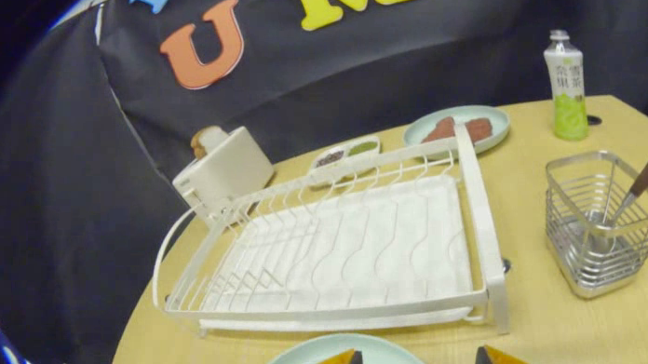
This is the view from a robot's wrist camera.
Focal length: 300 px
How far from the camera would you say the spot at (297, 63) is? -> 77.7 centimeters.
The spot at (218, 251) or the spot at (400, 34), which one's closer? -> The spot at (218, 251).
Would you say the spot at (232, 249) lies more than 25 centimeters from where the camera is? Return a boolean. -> True
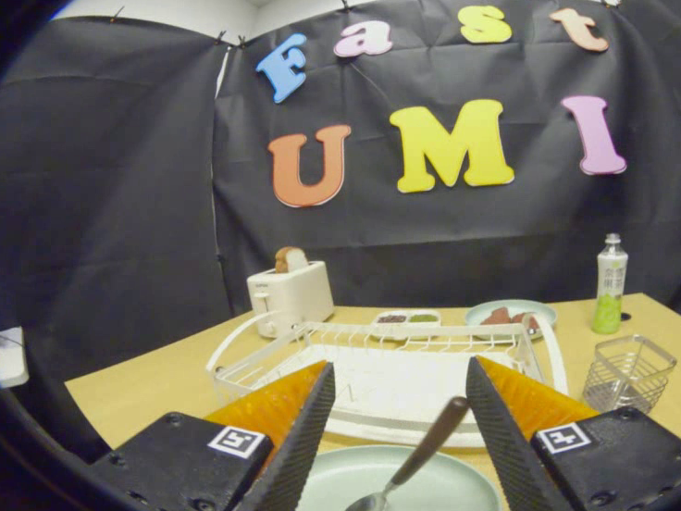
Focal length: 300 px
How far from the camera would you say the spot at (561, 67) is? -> 56.2 centimeters.
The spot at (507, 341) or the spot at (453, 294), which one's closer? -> The spot at (507, 341).
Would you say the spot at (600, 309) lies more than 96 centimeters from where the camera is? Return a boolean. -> False
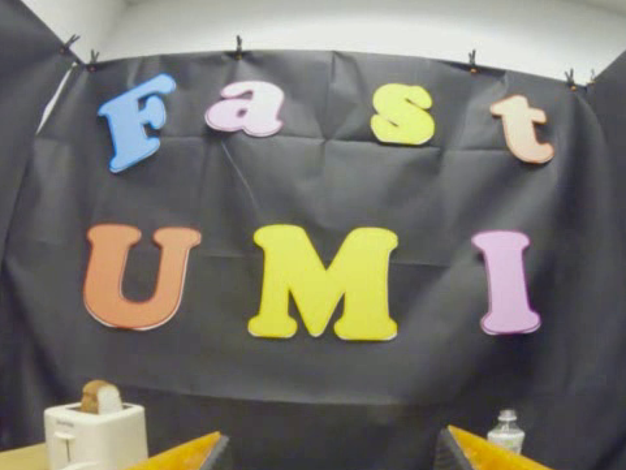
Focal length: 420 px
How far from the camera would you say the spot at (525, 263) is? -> 98.8 centimeters.
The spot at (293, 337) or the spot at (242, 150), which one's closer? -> The spot at (293, 337).
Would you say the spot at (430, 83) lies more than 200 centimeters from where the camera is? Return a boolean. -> False
